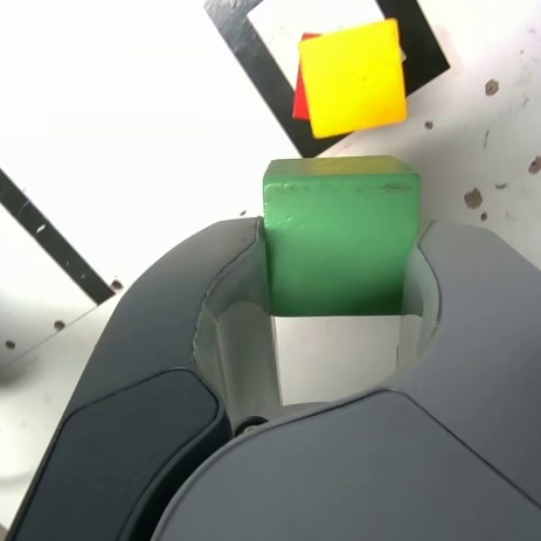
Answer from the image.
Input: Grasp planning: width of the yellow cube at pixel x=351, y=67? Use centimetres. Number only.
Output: 4.6
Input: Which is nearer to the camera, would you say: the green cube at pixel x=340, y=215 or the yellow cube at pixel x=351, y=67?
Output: green cube
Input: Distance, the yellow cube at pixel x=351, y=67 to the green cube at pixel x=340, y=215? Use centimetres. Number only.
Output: 14.0
